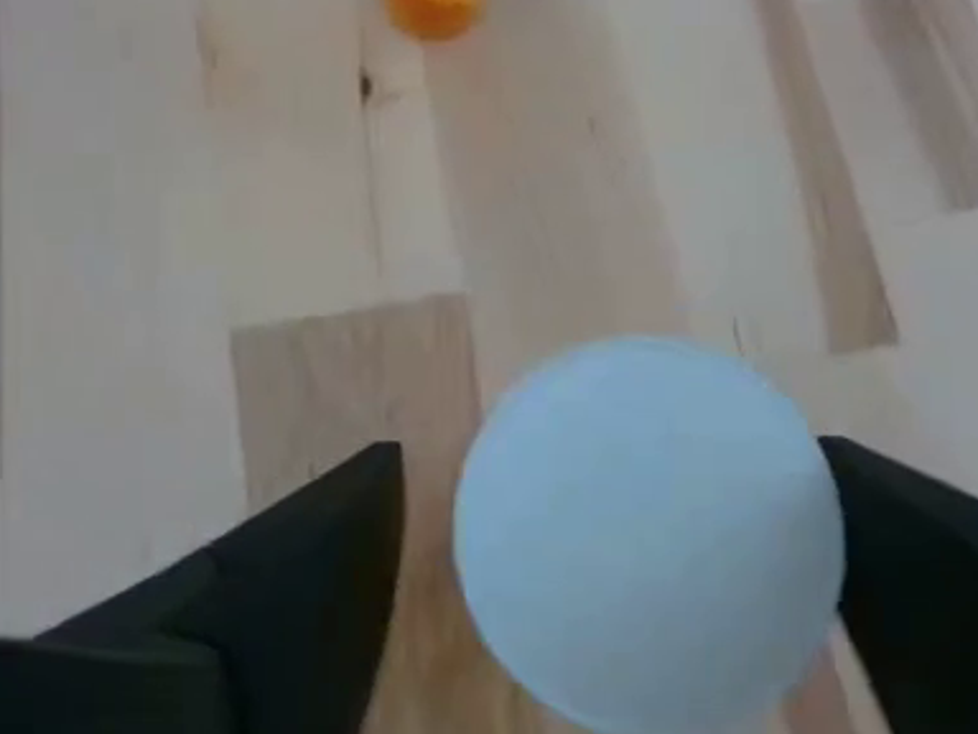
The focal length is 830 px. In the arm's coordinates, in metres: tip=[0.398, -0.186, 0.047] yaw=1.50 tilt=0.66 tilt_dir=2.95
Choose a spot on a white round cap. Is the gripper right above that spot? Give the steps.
White round cap: pixel (650, 533)
Where the gripper would land: (606, 478)
Gap right in the image ≈ 0.002 m
Gap up in the image ≈ -0.008 m
Image right, in the arm's axes = (cos(yaw), sin(yaw)) = (cos(1.50), sin(1.50)) = (0.071, 0.997)
Image up, in the arm's axes = (-sin(yaw), cos(yaw)) = (-0.997, 0.071)
Move = gap right × image right + gap up × image up = 0.002 × (0.071, 0.997) + (-0.008) × (-0.997, 0.071) = (0.008, 0.001) m
Goal = tip + move = (0.398, -0.186) + (0.008, 0.001) = (0.406, -0.185) m
Distance to move = √(0.008² + 0.001²) = 0.008 m
Lined up (within 0.02 m)? 0.008 < 0.02, so yes
